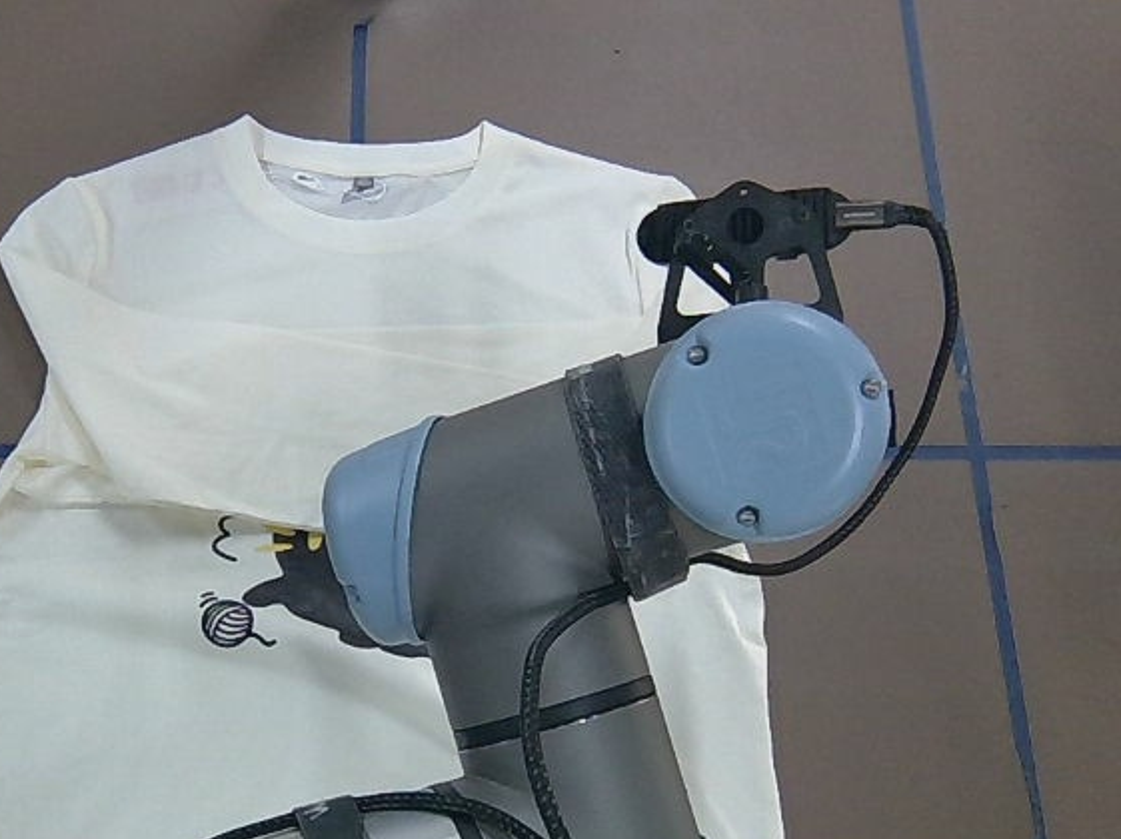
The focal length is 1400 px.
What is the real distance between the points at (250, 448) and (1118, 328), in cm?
58.5
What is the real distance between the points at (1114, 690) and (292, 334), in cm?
56.1
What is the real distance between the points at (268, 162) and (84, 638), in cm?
36.7
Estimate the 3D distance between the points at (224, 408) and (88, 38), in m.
0.333
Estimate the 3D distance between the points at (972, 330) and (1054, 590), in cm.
19.1
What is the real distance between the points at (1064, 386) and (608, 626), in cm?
60.3
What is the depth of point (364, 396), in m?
0.904
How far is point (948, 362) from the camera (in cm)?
93.7
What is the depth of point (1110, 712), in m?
0.845
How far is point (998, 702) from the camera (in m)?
0.846
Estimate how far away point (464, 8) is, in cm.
102.9
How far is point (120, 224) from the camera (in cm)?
95.4
